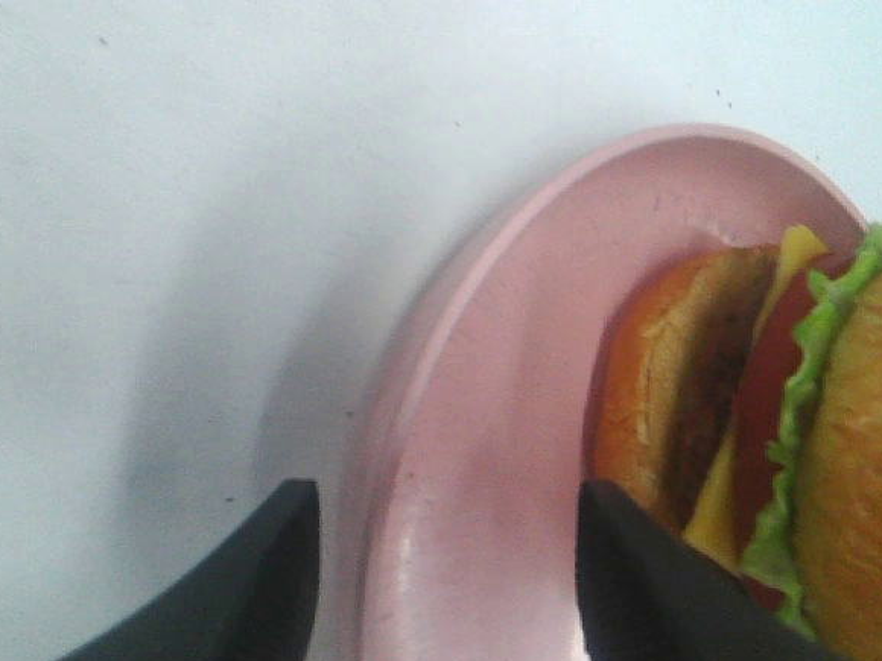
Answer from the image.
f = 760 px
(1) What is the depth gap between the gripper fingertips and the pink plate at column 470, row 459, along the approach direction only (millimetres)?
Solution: 54
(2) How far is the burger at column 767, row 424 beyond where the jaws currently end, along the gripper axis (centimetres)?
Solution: 3.5
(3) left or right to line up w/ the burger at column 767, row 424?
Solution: right
